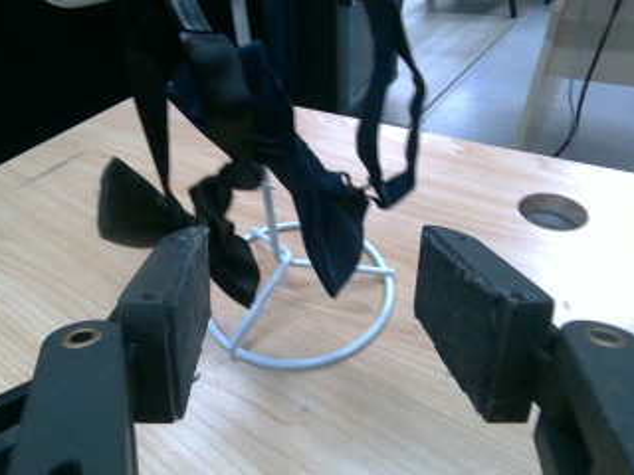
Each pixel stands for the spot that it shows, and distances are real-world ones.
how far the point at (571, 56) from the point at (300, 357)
1352 mm.
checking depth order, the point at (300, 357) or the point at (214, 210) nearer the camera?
The point at (214, 210).
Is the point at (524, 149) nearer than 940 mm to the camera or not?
No.
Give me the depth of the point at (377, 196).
189 mm.
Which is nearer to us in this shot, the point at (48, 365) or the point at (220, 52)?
The point at (48, 365).
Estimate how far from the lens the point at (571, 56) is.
1256 mm.
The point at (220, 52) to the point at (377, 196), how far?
87 mm.
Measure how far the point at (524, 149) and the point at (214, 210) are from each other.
1593 mm.
